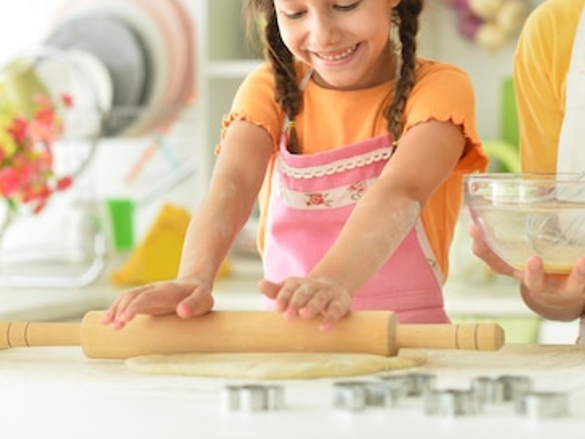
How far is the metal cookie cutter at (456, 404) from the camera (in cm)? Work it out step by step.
Edge pixels: (424, 403), (480, 403)
Real size across the view ≈ 4.6 cm
Size in pixels = 480 - 424 = 56 px
Focal length ≈ 2210 px
Depth = focal length × real size / size in pixels = 2210 × 4.6 / 56 = 181.5 cm
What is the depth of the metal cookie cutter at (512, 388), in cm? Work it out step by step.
Edge pixels: (498, 381), (532, 381)
Real size across the view ≈ 2.8 cm
Size in pixels = 532 - 498 = 34 px
Depth = focal length × real size / size in pixels = 2210 × 2.8 / 34 = 182.0 cm
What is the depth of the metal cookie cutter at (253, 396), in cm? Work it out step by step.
Edge pixels: (222, 397), (284, 397)
Real size across the view ≈ 5.1 cm
Size in pixels = 284 - 222 = 62 px
Depth = focal length × real size / size in pixels = 2210 × 5.1 / 62 = 181.8 cm
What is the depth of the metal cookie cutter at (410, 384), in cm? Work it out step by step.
Edge pixels: (378, 377), (435, 377)
Real size across the view ≈ 4.8 cm
Size in pixels = 435 - 378 = 57 px
Depth = focal length × real size / size in pixels = 2210 × 4.8 / 57 = 186.1 cm
